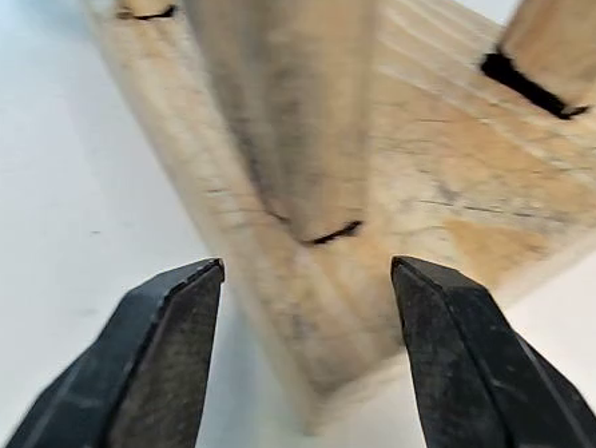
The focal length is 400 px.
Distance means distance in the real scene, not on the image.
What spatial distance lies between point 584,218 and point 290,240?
0.288 ft

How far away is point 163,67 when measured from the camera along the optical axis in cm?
18.8

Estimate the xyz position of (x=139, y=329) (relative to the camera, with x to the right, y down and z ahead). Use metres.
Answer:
(-0.025, 0.017, 0.063)

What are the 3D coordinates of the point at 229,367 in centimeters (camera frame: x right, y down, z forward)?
(-1.8, 3.7, 10.2)

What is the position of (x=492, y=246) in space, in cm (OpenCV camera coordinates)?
(5.4, 0.6, 11.3)

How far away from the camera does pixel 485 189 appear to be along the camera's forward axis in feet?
0.419

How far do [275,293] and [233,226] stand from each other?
0.028 metres

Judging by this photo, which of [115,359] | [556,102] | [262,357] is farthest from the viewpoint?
[556,102]

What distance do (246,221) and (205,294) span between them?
44 millimetres

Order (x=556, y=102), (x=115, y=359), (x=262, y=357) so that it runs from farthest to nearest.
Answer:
(x=556, y=102) > (x=262, y=357) > (x=115, y=359)

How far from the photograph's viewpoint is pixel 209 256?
0.122m

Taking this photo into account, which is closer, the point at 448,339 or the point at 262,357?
the point at 448,339

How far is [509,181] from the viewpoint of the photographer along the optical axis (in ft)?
0.428

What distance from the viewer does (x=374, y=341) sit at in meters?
0.095

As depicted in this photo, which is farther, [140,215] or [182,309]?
[140,215]

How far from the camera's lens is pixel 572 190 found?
0.127m

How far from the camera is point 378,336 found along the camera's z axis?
0.095 metres

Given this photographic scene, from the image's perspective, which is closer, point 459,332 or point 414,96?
point 459,332

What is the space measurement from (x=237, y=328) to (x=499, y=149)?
10.7 cm

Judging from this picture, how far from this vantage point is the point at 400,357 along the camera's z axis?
9.3 centimetres

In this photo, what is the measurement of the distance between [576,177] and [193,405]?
0.437 feet

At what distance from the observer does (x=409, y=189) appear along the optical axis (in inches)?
5.06

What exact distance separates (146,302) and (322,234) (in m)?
0.058
